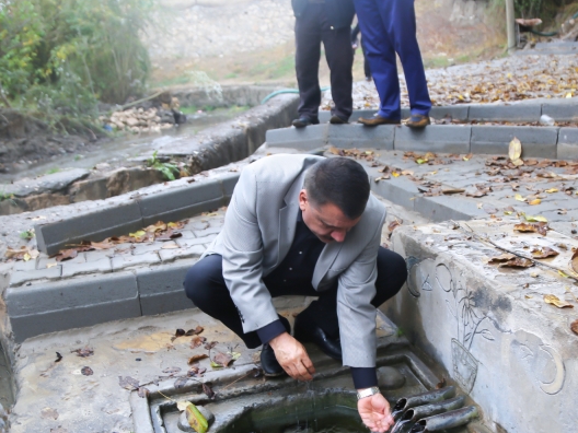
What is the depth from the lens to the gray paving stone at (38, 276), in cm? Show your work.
Edges: (10, 279), (60, 273)
Real size across the view: about 29.5 cm
Size in the image = sqrt((60 - 10)^2 + (279 - 273)^2) = 50 px
Focal length: about 590 px
Depth = focal length * real size / size in the image = 590 * 29.5 / 50 = 348.1 cm
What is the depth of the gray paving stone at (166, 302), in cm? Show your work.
Edges: (141, 311), (192, 302)
Real size across the view: about 30.5 cm
Size in the image = sqrt((192 - 141)^2 + (311 - 302)^2) = 52 px
Depth = focal length * real size / size in the image = 590 * 30.5 / 52 = 346.1 cm
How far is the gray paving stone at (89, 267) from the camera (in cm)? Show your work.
Edges: (62, 269), (111, 262)
Real size across the view: about 29.1 cm
Size in the image = sqrt((111 - 62)^2 + (269 - 262)^2) = 49 px
Depth = focal length * real size / size in the image = 590 * 29.1 / 49 = 350.4 cm
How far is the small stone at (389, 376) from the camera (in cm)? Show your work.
Edges: (377, 378), (405, 378)
Real size across the view: about 13.1 cm
Size in the image = 405 - 377 = 28 px
Depth = focal length * real size / size in the image = 590 * 13.1 / 28 = 276.0 cm
